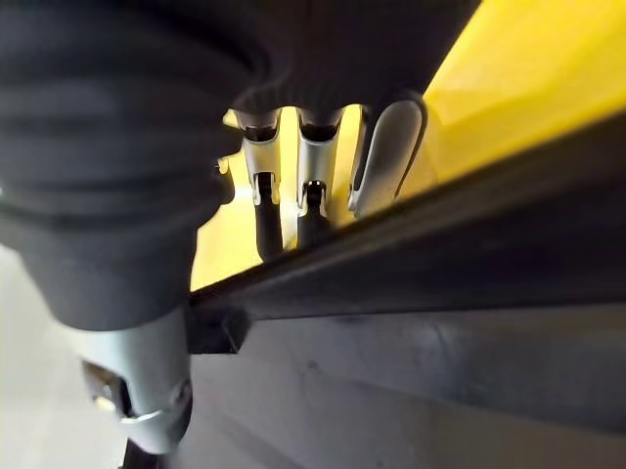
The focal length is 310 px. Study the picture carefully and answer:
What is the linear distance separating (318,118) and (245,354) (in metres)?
0.068

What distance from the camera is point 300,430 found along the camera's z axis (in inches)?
2.83

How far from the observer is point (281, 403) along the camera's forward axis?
75 millimetres

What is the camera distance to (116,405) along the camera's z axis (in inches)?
2.52

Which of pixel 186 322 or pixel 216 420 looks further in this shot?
pixel 216 420

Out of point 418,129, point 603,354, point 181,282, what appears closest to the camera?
point 603,354

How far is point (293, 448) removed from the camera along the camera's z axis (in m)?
0.076

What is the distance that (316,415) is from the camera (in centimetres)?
6.7

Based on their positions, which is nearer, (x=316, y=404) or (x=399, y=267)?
(x=399, y=267)

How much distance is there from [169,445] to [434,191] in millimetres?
83

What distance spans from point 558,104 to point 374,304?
10.8 cm

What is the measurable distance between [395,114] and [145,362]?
0.260ft

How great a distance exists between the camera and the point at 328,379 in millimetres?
62

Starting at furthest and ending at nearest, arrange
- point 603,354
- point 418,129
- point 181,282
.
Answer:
point 418,129 > point 181,282 > point 603,354

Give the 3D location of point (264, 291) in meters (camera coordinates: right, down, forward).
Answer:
(-0.007, 0.009, 0.064)

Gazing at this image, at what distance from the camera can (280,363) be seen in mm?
72

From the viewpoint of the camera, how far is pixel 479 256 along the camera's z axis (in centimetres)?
3.8

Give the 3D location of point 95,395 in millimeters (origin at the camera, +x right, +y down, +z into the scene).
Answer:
(-42, 30, 64)

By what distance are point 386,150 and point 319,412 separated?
0.229 feet

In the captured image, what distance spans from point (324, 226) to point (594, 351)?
0.100 m

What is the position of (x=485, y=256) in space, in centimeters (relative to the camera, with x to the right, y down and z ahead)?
(2.3, 0.1, 3.8)

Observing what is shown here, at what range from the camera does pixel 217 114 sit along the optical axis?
0.046 meters

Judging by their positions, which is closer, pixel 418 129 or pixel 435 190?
pixel 435 190
